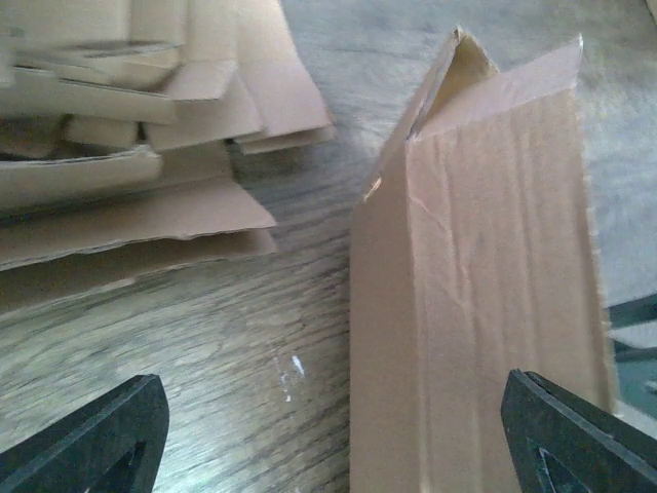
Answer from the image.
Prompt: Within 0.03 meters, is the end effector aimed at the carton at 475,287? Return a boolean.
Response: False

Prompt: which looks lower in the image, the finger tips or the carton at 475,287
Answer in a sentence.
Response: The finger tips are lower in the image.

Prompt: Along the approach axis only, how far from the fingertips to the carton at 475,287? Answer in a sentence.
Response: Only counting the approach direction, the carton at 475,287 is forward of the fingertip plane by 4.2 centimeters.

